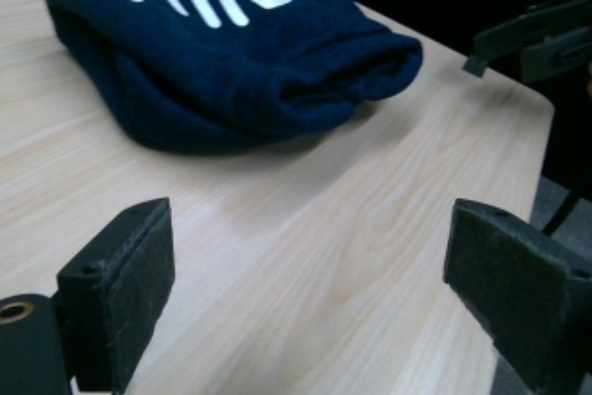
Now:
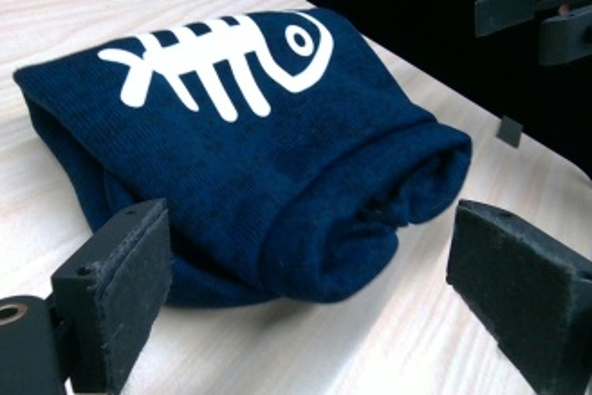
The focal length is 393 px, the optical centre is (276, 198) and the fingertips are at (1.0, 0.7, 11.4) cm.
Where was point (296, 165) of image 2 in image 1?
[269, 57]
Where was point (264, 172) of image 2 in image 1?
[242, 58]
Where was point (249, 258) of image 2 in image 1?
[227, 97]
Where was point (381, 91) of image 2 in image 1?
[344, 12]
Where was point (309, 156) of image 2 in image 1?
[279, 51]
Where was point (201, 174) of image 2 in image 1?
[189, 46]
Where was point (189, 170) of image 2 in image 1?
[179, 42]
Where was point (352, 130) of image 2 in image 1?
[316, 32]
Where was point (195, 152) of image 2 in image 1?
[185, 34]
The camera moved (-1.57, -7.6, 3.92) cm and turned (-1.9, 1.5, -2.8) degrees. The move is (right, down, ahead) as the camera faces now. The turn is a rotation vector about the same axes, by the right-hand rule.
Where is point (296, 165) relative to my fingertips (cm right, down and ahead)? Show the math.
Match in image 1: (269, 57)
Lens distortion: small
With the camera's turn undone = (269, 57) rotated by (1.9, -1.5, 2.8) degrees = (266, 42)
Parallax in y = 42 - 165 = -123 px
Pixels from centre = 42 - 198 = -156 px
Depth = (focal length * move down - pixels from centre * move ahead) / parallax = (393 * (-7.6) - (-156) * 3.92) / (-123) = (-2986.8 - (-611.52)) / (-123) = -2375.28 / (-123) = 19.3 cm
Right of the camera = (x - centre x) * depth / focal length = (296 - 276) * 19.3 / 393 = 1.0 cm
Down from the camera = (y - centre y) * depth / focal length = (165 - 198) * 19.3 / 393 = -1.6 cm
Offset = (right, down, depth) - fingertips = (1.0, -1.6, 19.3) - (1.0, 0.7, 11.4) = (0.0, -2.3, 7.9) cm
Between the fingers? no
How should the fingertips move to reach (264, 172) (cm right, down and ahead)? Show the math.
Match in image 1: (242, 58)
Lens distortion: small
With the camera's turn undone = (242, 58) rotated by (1.9, -1.5, 2.8) degrees = (238, 41)
Parallax in y = 41 - 172 = -131 px
Pixels from centre = 41 - 198 = -157 px
Depth = (focal length * move down - pixels from centre * move ahead) / parallax = (393 * (-7.6) - (-157) * 3.92) / (-131) = (-2986.8 - (-615.44)) / (-131) = -2371.36 / (-131) = 18.1 cm
Right of the camera = (x - centre x) * depth / focal length = (264 - 276) * 18.1 / 393 = -0.6 cm
Down from the camera = (y - centre y) * depth / focal length = (172 - 198) * 18.1 / 393 = -1.2 cm
Offset = (right, down, depth) - fingertips = (-0.6, -1.2, 18.1) - (1.0, 0.7, 11.4) = (-1.6, -1.9, 6.7) cm
Between the fingers? no
